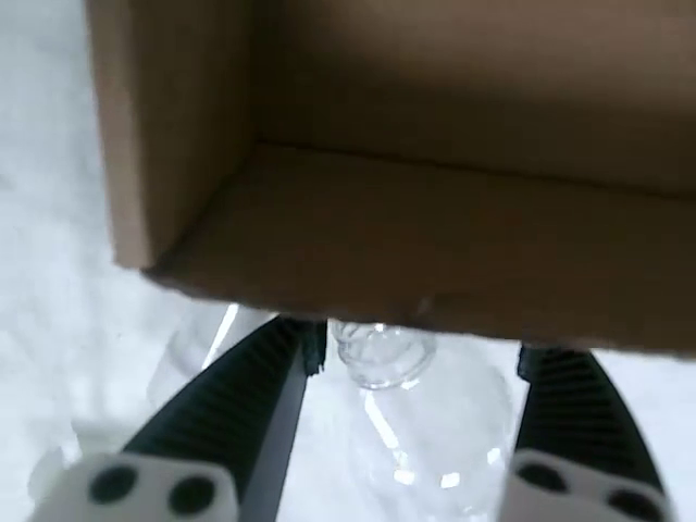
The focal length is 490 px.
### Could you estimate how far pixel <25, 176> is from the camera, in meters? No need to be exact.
around 0.11 meters

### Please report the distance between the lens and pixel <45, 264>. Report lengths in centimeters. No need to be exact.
around 13 centimeters

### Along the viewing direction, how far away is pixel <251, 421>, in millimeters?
around 92 millimeters

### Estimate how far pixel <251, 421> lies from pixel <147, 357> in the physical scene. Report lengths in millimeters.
around 61 millimeters

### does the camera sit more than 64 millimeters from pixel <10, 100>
yes

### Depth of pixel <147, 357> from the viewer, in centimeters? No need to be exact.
around 14 centimeters

